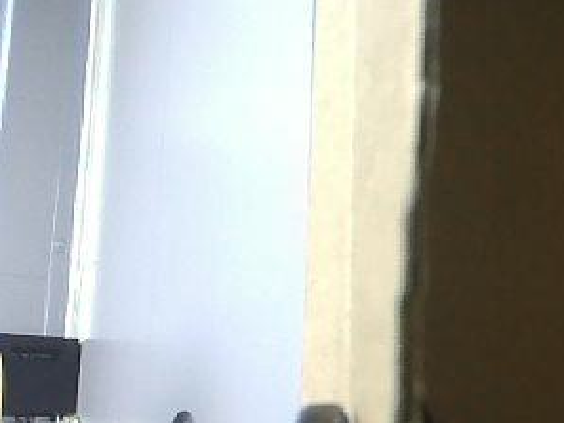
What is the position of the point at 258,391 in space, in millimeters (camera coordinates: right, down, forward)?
(-57, 439, 2297)

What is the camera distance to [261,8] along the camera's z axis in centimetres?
251.7

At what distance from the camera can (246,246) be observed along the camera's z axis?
8.030 feet

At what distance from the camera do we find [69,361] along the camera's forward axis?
3475mm

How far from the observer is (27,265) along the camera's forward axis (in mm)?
3747

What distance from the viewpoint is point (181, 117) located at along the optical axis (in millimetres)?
3004

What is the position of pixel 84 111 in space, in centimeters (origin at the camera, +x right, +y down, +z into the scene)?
(-79.9, -40.8, 393.4)

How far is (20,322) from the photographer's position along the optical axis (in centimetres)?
370.1

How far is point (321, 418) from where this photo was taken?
11.0 cm

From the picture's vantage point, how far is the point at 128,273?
3.314m

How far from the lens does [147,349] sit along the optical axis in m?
3.043

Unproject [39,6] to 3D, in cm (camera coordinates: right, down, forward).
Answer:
(-97.9, -83.3, 394.9)
